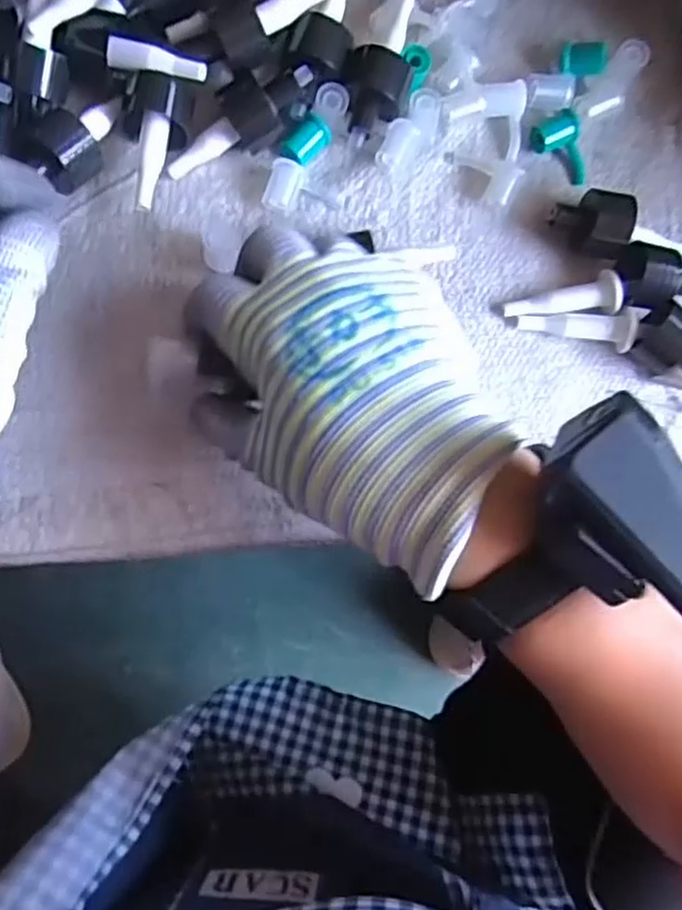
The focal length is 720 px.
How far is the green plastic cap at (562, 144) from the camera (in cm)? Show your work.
Endpoints: (571, 109), (571, 184)
Physical size ≈ 3.8 cm
Size in pixels = 184 − 109 = 75 px
Depth = focal length × physical size / size in pixels = 720 × 3.8 / 75 = 36.5 cm
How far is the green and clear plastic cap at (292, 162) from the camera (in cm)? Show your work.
Endpoints: (319, 117), (267, 207)
Physical size ≈ 4.9 cm
Size in pixels = √((319 − 267)² + (207 − 117)²) = 104 px
Depth = focal length × physical size / size in pixels = 720 × 4.9 / 104 = 33.9 cm
